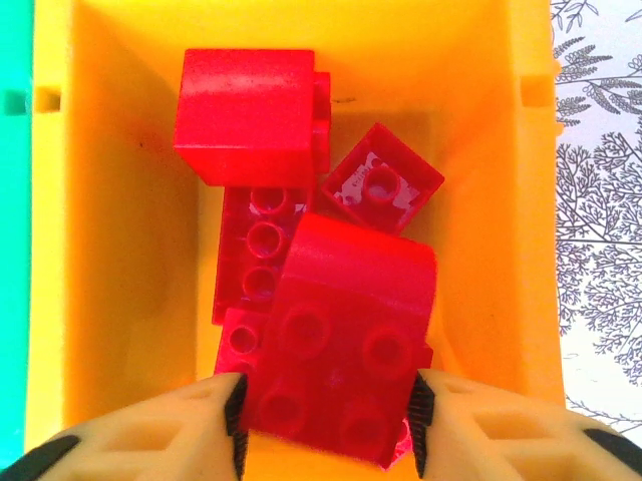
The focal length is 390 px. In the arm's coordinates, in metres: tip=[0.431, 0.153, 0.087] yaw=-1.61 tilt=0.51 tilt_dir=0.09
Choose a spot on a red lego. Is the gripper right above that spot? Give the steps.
Red lego: pixel (346, 341)
Spot straight below the gripper: (328, 389)
Offset right in the picture ~ 0.004 m
Offset up in the picture ~ 0.014 m
Picture right, in the arm's axes = (cos(yaw), sin(yaw)) = (cos(-1.61), sin(-1.61)) = (-0.039, -0.999)
Picture up, in the arm's axes = (-sin(yaw), cos(yaw)) = (0.999, -0.039)
Move = offset right * picture right + offset up * picture up = 0.004 * (-0.039, -0.999) + 0.014 * (0.999, -0.039) = (0.014, -0.005) m
Target = tip + move = (0.431, 0.153) + (0.014, -0.005) = (0.445, 0.148) m
Distance to move = sqrt(0.014**2 + (-0.005)**2) = 0.015 m
Lined up (within 0.02 m)? 0.015 < 0.02, so yes
